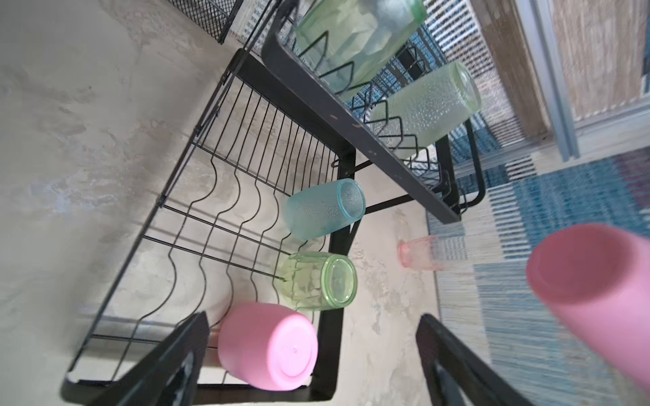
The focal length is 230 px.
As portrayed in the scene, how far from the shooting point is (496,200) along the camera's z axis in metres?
0.697

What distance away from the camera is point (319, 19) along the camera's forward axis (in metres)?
0.191

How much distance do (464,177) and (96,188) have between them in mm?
940

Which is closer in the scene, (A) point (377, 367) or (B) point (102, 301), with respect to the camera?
(B) point (102, 301)

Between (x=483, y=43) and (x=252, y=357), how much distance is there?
0.626m

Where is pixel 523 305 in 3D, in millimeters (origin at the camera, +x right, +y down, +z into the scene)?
(545, 263, 584)

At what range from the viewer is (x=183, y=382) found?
73 mm

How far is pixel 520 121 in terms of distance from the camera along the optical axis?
0.607 m

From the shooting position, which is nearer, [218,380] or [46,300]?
[46,300]

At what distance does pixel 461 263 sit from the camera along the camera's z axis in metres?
0.719

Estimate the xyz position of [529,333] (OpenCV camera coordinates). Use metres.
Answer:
(0.539, 0.318, 0.561)

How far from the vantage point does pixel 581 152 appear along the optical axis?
58.1cm

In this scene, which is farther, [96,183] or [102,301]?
[96,183]

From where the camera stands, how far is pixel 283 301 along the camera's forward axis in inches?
13.35

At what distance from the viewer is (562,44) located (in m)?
0.434

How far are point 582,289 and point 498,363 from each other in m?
0.654

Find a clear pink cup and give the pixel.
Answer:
(420, 252)

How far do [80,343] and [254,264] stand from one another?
18.1cm
